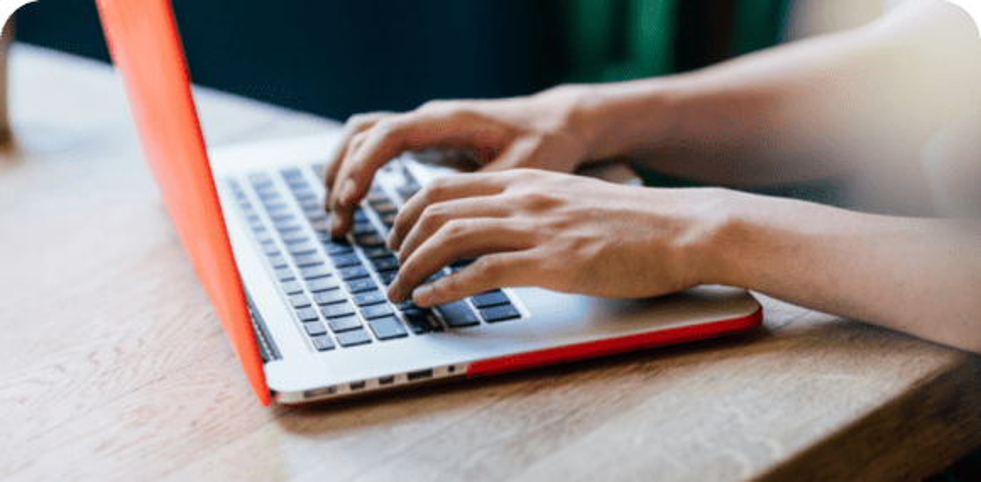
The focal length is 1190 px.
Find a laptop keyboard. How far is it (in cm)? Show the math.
Pixel: (347, 264)
Endpoints: (229, 183), (516, 318)
Size in pixels = √((516 − 229)² + (318 − 183)²) = 317 px
Physical size ≈ 17.0 cm
Distance = focal length × physical size ÷ size in pixels = 1190 × 17.0 ÷ 317 = 63.8 cm
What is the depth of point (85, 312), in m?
0.631
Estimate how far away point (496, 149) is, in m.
0.753
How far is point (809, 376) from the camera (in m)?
0.559
